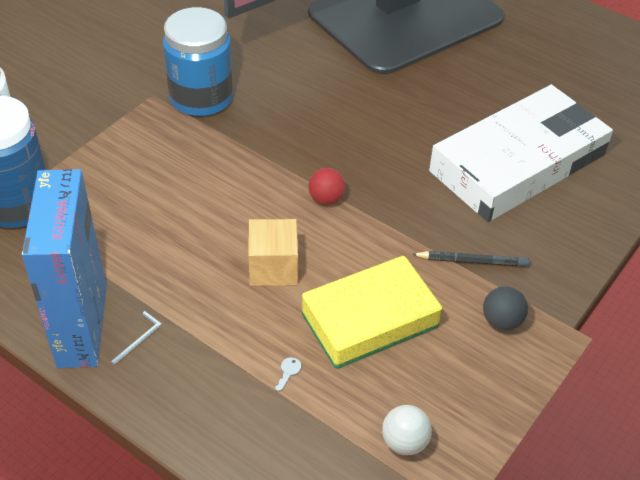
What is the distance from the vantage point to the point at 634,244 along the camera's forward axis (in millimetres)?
1032

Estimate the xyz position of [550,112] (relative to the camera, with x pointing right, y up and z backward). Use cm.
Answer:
(26.1, 14.4, -110.7)

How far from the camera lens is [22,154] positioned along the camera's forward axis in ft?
3.132

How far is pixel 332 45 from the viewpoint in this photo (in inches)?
48.97

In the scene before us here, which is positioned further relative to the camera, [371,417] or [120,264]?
[120,264]

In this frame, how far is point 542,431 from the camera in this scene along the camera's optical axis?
1.775m

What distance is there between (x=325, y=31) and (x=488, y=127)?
0.941 feet

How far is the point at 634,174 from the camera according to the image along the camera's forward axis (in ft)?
3.615

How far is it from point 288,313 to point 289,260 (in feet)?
0.172

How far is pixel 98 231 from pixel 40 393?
2.878 ft

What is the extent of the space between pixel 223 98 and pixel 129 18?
8.95 inches

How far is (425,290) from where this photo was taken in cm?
94.0

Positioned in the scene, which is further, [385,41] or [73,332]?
[385,41]

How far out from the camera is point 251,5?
1109 millimetres

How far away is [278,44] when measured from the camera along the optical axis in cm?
124.2

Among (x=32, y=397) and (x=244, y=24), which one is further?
(x=32, y=397)

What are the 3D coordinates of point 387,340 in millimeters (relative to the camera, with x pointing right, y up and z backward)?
(64, -95, -921)
